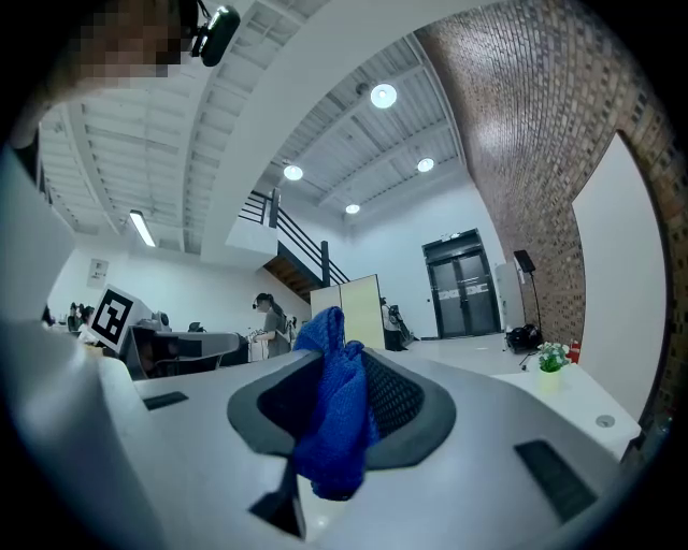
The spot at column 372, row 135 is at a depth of 3.95 m.
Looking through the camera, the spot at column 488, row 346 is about 2.78 m away.
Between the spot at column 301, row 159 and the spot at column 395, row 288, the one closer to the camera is the spot at column 301, row 159.
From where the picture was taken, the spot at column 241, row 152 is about 1.03 m away.
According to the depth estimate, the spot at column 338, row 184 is 5.83 m from the camera.
